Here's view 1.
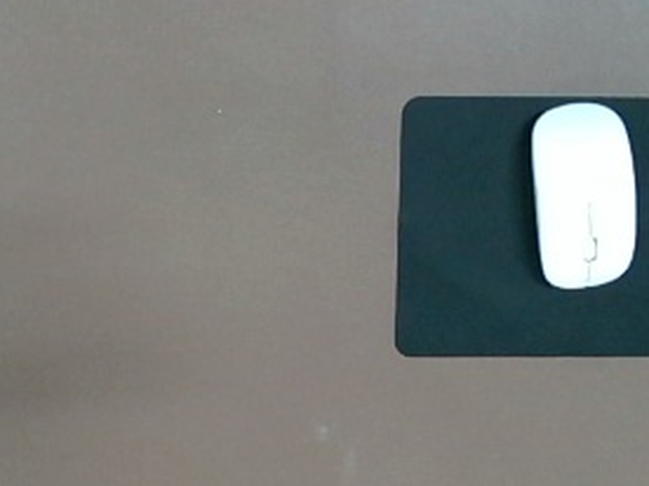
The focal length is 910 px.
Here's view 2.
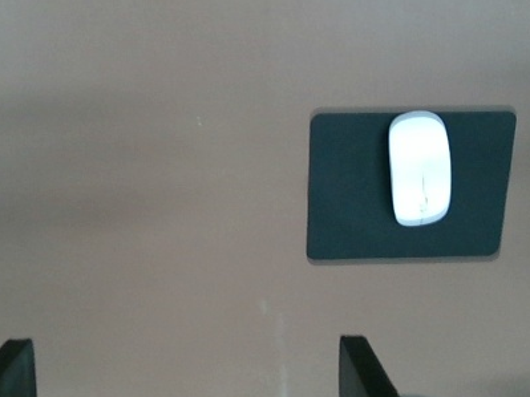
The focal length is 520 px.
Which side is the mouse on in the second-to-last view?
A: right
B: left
A
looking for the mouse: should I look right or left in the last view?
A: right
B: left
A
